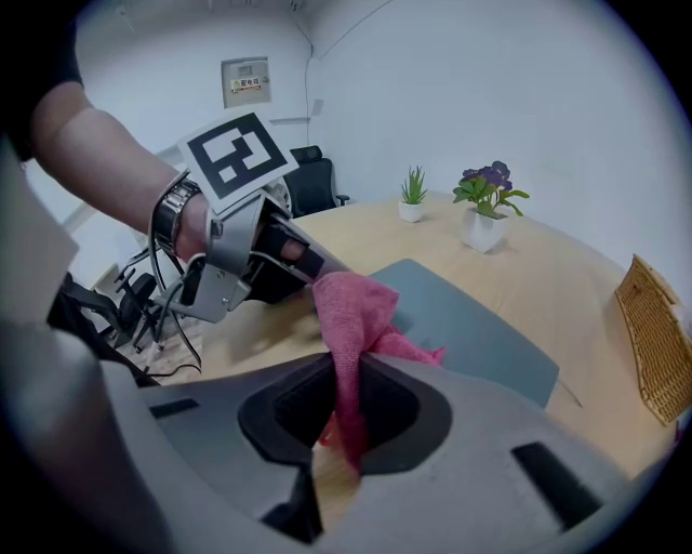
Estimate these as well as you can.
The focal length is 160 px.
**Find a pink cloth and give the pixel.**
column 351, row 307

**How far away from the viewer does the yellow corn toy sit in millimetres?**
not in the image

